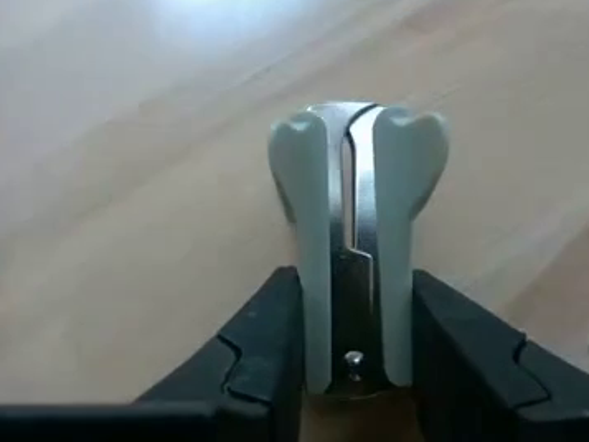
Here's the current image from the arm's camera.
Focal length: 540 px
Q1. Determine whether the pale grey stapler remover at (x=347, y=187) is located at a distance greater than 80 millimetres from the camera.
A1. yes

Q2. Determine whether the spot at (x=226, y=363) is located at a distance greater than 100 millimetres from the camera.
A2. no

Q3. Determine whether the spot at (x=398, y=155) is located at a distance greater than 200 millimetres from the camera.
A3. no

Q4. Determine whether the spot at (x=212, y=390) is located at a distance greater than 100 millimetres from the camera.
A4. no

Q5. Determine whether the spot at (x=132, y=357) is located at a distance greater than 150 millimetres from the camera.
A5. no

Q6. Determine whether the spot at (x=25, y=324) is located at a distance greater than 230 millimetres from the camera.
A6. no

